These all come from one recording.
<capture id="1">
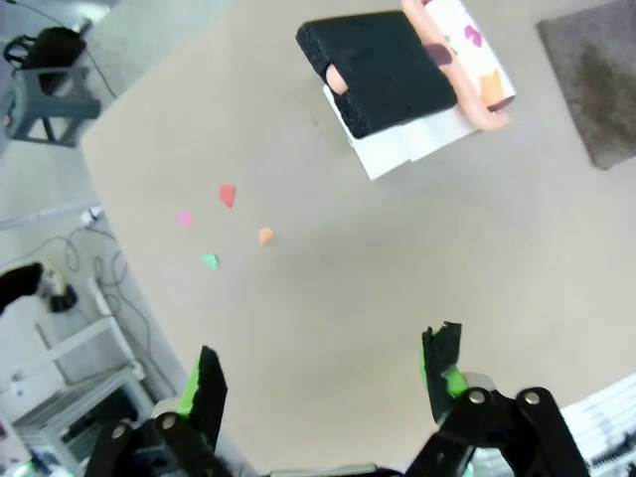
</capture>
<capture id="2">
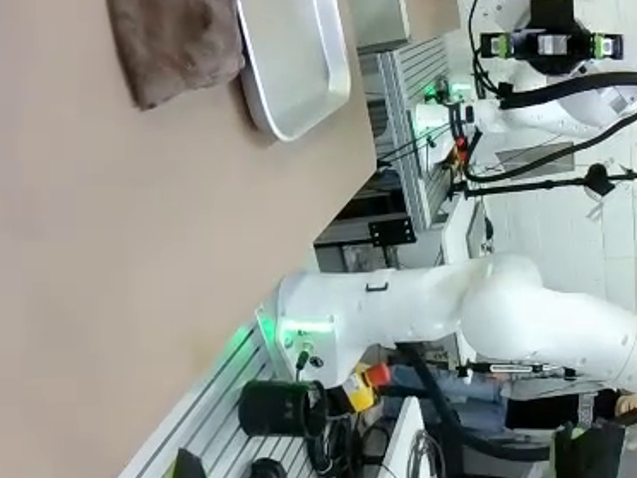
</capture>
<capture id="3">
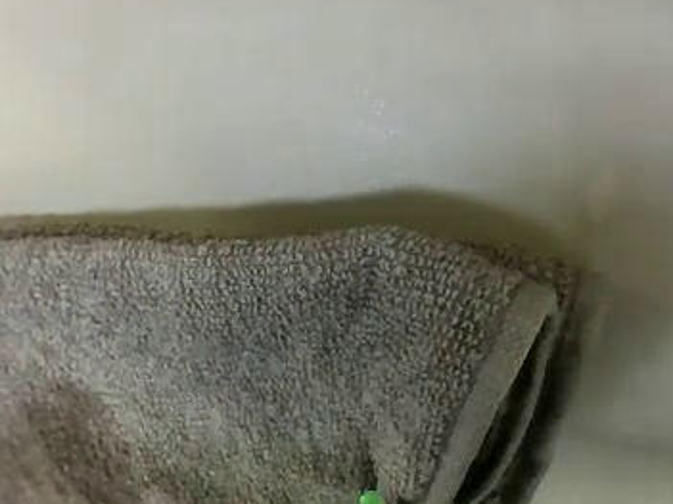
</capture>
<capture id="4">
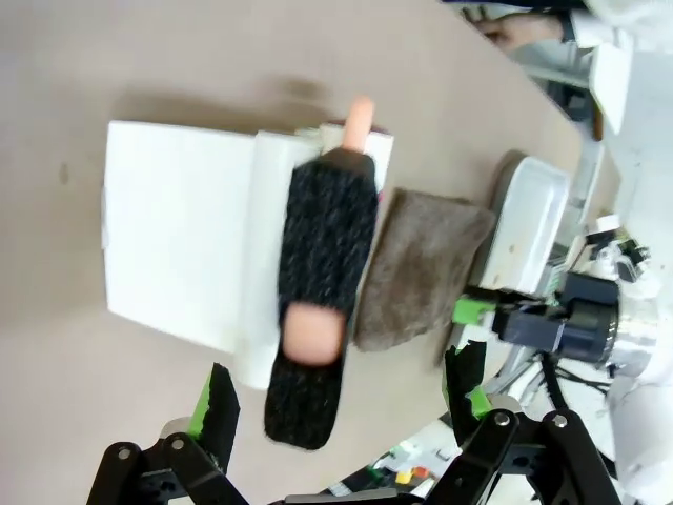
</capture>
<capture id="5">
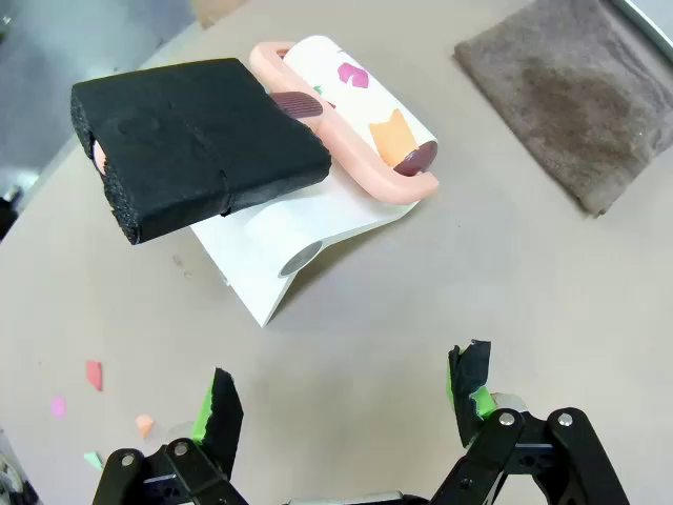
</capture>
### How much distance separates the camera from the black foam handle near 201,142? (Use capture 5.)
roughly 5.0 inches

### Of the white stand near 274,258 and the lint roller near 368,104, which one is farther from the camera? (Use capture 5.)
the lint roller

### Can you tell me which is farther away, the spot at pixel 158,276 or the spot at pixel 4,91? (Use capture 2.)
the spot at pixel 158,276

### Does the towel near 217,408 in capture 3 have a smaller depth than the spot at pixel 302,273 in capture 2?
yep

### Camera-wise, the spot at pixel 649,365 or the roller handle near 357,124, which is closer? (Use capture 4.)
the roller handle near 357,124

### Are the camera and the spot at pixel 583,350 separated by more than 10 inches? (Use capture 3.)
nope

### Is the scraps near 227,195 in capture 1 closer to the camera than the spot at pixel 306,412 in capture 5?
nope

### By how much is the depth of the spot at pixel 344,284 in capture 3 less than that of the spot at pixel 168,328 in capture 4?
2.3 inches

